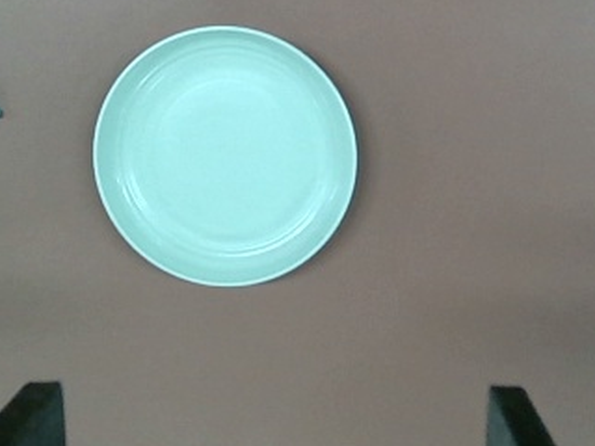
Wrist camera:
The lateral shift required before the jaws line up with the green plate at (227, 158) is 6.6 cm left.
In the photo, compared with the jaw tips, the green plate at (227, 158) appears higher.
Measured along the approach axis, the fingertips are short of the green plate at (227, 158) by 40.5 cm.
